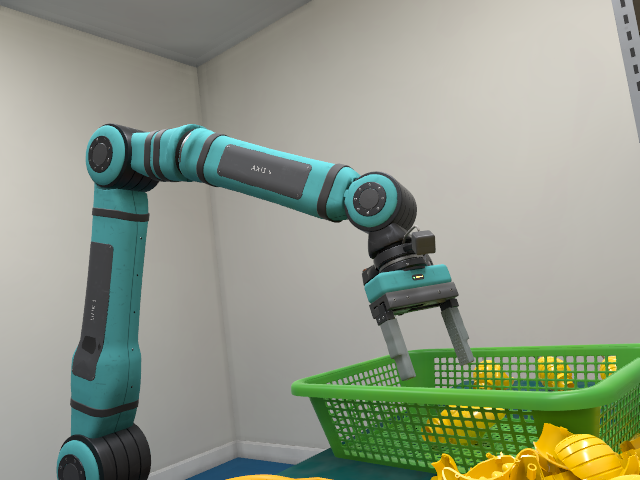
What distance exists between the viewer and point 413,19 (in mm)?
2516

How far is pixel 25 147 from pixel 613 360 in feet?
8.74

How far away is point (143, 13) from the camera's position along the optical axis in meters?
2.83

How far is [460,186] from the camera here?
7.761 ft

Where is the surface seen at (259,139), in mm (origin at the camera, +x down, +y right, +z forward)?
(-600, -361, 3162)

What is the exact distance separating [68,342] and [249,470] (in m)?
1.21

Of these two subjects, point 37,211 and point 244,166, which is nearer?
point 244,166

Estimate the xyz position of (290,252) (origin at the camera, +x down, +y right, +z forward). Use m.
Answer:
(0.071, -0.167, 3.003)

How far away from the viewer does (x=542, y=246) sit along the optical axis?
2145mm

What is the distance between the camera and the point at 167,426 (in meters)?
2.93

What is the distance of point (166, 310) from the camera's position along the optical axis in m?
3.05

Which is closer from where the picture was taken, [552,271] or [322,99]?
[552,271]

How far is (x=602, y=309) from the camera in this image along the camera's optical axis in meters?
2.01

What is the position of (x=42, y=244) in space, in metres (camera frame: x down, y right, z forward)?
(0.022, -1.348, 2.571)

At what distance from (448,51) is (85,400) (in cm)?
209.3

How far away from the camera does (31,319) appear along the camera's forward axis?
8.124ft

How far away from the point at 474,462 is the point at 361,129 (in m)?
2.30

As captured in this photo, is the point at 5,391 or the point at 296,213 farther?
the point at 296,213

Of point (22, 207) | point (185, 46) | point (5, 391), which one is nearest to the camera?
point (5, 391)

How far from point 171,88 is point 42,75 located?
80.4 cm

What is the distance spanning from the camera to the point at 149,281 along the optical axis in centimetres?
299.3

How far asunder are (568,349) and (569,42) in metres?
1.78

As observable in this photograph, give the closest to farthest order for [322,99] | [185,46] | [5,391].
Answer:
[5,391], [322,99], [185,46]
